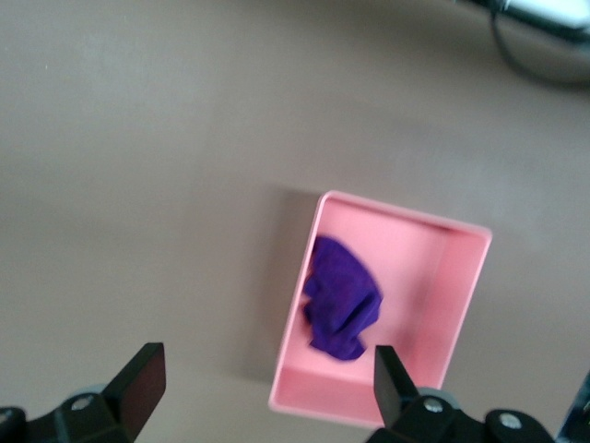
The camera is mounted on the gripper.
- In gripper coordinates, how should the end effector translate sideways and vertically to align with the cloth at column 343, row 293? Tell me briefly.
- Move 8.2 cm to the right and 8.4 cm down.
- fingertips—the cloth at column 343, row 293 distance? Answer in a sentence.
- The straight-line distance between the gripper tips and the cloth at column 343, row 293 is 37.1 cm.
